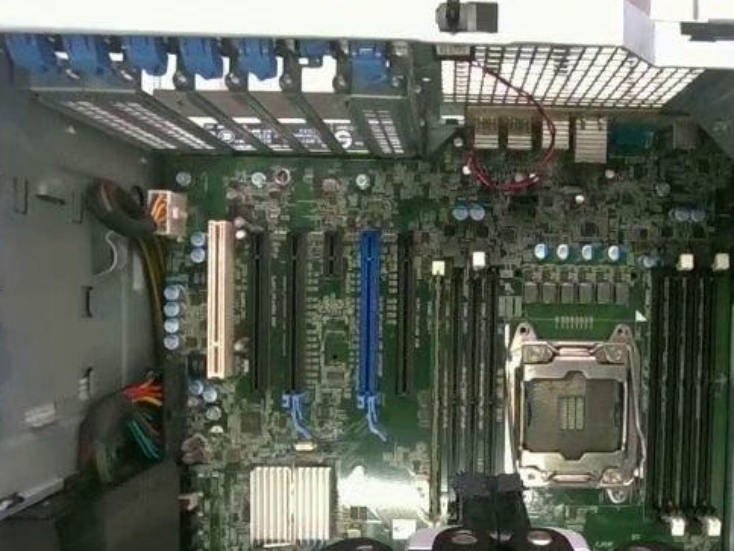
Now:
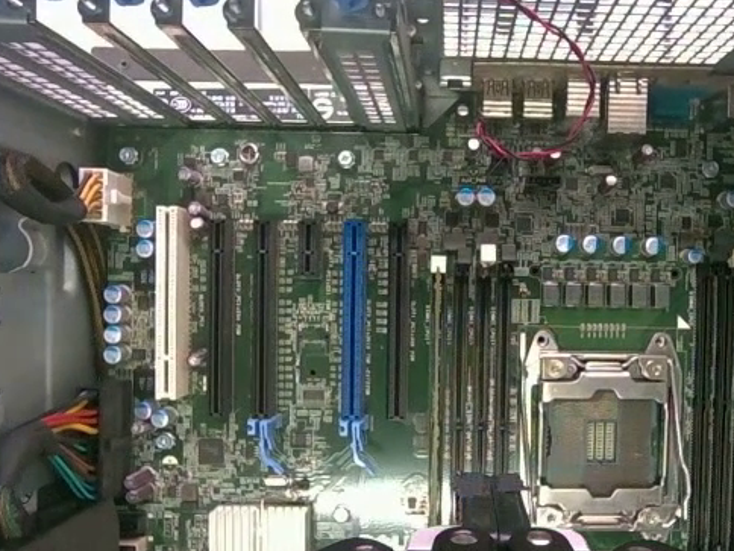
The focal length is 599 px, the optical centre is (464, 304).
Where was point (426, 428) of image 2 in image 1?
[428, 403]
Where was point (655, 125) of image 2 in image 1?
[617, 153]
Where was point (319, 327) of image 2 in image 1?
[340, 319]
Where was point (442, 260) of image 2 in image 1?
[441, 264]
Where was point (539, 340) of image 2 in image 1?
[521, 330]
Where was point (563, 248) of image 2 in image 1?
[540, 254]
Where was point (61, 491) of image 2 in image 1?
[131, 452]
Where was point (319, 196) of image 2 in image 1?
[340, 212]
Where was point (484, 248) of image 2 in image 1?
[476, 254]
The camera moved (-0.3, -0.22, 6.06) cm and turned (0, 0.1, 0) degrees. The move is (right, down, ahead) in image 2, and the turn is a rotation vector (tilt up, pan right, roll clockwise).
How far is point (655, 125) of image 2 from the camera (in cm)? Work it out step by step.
Same point in image 1: (617, 153)
Lens distortion: small
Corrected for the turn = (617, 153) rotated by (0, -0.1, 0) degrees = (616, 153)
Shift in x = 616 - 655 = -39 px
Pixels from centre = 616 - 464 = 152 px
Depth = (focal length * move right - pixels from centre * move ahead) / shift = (599 * (-0.3) - 152 * 6.06) / (-39) = (-179.7 - 921.12) / (-39) = -1100.82 / (-39) = 28.2 cm
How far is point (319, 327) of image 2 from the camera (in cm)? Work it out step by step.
Same point in image 1: (340, 319)
Lens distortion: small
Corrected for the turn = (340, 319) rotated by (0, -0.1, 0) degrees = (339, 319)
Shift in x = 339 - 319 = 20 px
Pixels from centre = 339 - 464 = -125 px
Depth = (focal length * move right - pixels from centre * move ahead) / shift = (599 * (-0.3) - (-125) * 6.06) / 20 = (-179.7 - (-757.5)) / 20 = 577.8 / 20 = 28.9 cm
